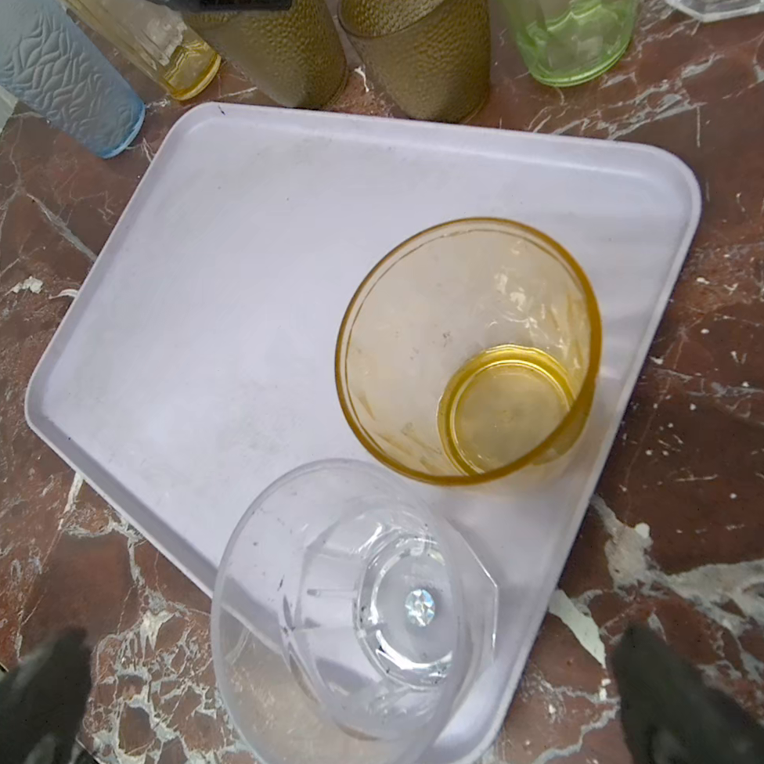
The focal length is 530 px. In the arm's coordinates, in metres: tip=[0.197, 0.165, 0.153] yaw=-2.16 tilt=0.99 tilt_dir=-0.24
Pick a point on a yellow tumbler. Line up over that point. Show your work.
Yellow tumbler: pixel (469, 348)
Going straight down, the gripper lands at: (517, 636)
Gap right in the picture ≈ -0.005 m
Gap up in the picture ≈ 0.111 m
Picture right, in the arm's axes = (cos(yaw), sin(yaw)) = (cos(-2.16), sin(-2.16)) = (-0.556, -0.831)
Picture up, in the arm's axes = (-sin(yaw), cos(yaw)) = (0.831, -0.556)
Move = gap right × picture right + gap up × picture up = -0.005 × (-0.556, -0.831) + 0.111 × (0.831, -0.556) = (0.095, -0.058) m
New position = tip + move = (0.197, 0.165) + (0.095, -0.058) = (0.292, 0.107) m
Distance to move = √(0.095² + (-0.058)²) = 0.111 m
Lined up before moving (within 0.02 m)? 0.111 ≥ 0.02, so no
